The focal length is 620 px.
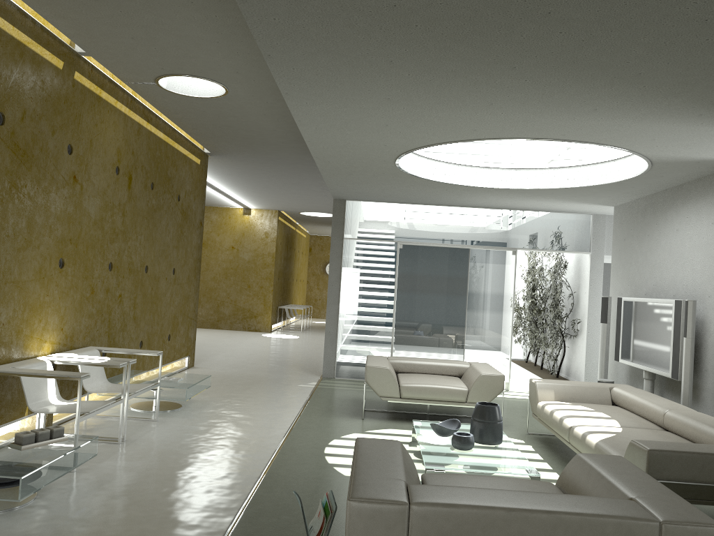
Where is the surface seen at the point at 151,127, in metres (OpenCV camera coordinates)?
(-2.42, -1.66, 7.29)

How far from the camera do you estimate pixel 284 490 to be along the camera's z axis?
165 inches

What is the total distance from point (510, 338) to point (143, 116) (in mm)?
5872

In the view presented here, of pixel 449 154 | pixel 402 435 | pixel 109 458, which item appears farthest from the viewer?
pixel 449 154

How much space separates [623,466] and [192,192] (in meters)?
7.29

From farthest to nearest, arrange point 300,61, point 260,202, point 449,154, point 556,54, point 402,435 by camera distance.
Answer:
point 260,202
point 449,154
point 402,435
point 300,61
point 556,54

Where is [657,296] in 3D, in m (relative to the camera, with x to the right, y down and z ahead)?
(3.39, 0.32, 6.96)

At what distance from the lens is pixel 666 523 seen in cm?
241

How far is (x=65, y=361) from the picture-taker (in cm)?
510

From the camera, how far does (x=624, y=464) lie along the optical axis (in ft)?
10.5

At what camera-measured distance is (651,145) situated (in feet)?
16.5

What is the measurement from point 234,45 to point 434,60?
2.21 metres

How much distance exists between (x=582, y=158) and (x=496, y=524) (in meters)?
5.35

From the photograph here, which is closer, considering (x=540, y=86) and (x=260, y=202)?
(x=540, y=86)

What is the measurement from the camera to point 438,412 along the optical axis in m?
7.17

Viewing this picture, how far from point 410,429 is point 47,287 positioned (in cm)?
362

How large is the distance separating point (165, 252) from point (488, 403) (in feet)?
15.7

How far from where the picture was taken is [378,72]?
12.2ft

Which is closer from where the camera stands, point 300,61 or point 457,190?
point 300,61

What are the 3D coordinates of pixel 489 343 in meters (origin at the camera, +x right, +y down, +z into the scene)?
(1.97, 1.13, 9.22)

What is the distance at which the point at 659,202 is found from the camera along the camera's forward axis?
23.2 feet

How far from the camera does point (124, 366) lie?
506 centimetres
